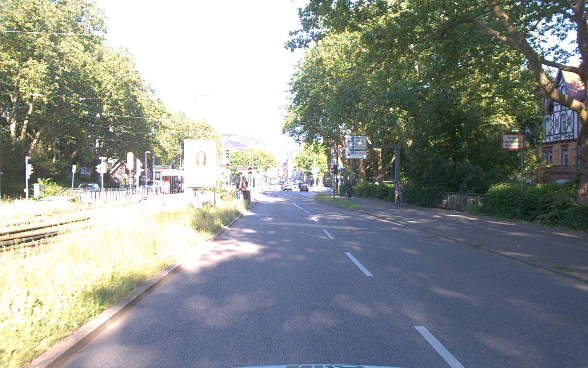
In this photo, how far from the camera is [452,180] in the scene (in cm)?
3004

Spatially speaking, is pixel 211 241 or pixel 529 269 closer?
pixel 529 269

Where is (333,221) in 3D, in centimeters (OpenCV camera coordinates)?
(148, 164, 2096)

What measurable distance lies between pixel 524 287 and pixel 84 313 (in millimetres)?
6376

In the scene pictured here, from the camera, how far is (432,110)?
31.2 meters

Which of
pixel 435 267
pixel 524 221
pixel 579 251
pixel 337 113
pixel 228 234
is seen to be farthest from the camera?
pixel 337 113

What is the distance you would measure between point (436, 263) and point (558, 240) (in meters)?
5.67

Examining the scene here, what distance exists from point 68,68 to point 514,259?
131 feet

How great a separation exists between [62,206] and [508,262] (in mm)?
22729

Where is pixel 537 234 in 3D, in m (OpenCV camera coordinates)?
(7.34, 1.56, 15.19)

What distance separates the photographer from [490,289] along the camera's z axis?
7602mm

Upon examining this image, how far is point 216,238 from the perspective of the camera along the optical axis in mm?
13747

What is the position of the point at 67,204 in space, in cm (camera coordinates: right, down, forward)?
(-1250, 118, 2675)

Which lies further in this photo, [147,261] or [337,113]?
[337,113]

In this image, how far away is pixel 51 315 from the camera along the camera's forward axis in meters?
5.16

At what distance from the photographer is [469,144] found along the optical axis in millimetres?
30499

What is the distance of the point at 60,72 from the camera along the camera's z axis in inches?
1583

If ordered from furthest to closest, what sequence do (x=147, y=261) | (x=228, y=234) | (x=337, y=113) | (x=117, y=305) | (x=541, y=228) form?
(x=337, y=113), (x=541, y=228), (x=228, y=234), (x=147, y=261), (x=117, y=305)

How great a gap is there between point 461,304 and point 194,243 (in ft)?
22.0

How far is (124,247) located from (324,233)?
8.69 m

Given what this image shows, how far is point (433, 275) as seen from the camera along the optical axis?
28.3 ft

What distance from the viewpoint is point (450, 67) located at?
77.0ft

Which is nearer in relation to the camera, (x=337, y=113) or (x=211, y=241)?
(x=211, y=241)
